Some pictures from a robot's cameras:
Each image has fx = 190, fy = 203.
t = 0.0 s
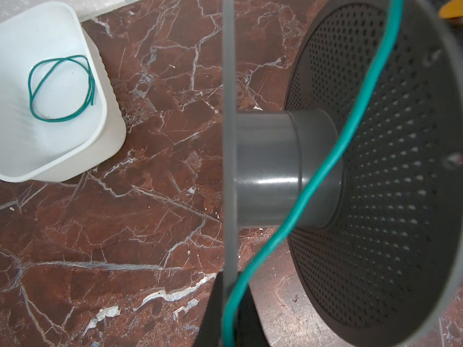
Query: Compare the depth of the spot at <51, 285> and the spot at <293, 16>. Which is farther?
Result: My answer is the spot at <293, 16>.
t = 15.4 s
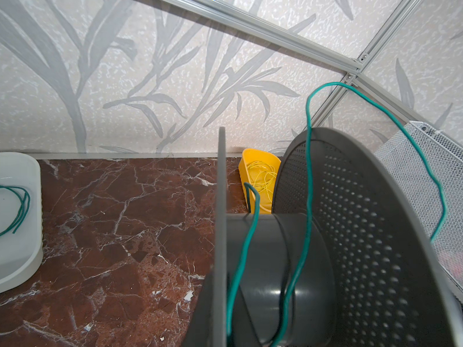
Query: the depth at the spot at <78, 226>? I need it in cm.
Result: Somewhere near 40 centimeters.
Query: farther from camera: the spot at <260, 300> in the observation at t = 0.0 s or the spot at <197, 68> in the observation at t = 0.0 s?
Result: The more distant is the spot at <197, 68> in the observation at t = 0.0 s.
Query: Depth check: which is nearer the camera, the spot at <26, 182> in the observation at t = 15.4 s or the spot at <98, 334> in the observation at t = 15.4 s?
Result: Looks like the spot at <98, 334> in the observation at t = 15.4 s.
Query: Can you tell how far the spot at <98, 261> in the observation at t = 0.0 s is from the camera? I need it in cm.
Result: Around 27 centimeters.
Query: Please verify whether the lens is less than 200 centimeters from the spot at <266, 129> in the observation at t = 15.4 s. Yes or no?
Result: Yes.
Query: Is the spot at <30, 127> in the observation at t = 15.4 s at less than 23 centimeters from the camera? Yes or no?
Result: No.
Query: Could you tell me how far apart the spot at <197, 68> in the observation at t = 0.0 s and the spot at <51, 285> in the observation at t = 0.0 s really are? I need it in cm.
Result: Straight line: 37 centimeters.
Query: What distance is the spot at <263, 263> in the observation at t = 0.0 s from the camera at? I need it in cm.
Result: 25 centimeters.
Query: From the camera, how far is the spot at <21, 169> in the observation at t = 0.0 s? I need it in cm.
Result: It's roughly 26 centimeters from the lens.
